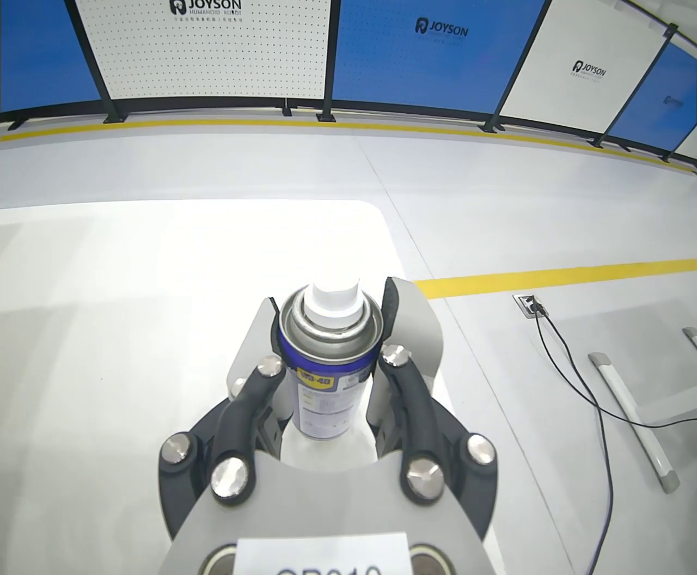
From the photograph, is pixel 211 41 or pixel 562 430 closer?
pixel 562 430

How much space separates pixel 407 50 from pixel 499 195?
1.278 metres

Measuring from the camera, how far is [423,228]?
1.298 m

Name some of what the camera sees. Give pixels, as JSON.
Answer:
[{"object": "table", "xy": [164, 272]}, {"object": "blue spray can", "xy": [326, 376]}]

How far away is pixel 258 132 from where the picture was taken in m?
1.741

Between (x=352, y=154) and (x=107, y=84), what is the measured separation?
1.675 m

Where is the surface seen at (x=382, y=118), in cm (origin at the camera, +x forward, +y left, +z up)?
(209.4, -32.6, 136.9)

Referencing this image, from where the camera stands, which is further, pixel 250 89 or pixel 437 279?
pixel 250 89

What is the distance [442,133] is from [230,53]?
1.628 metres

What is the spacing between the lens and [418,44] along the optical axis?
1.785 meters

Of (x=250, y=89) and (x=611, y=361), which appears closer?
(x=611, y=361)

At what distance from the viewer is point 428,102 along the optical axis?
211.8 centimetres

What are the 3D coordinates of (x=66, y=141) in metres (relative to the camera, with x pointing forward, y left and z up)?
(1.478, 1.700, 0.908)

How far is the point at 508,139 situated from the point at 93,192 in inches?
115.79

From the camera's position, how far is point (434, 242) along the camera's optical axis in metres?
1.240

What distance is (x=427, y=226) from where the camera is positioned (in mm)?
1313

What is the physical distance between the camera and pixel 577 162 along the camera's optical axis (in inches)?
81.88

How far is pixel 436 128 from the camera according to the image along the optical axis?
2111 millimetres
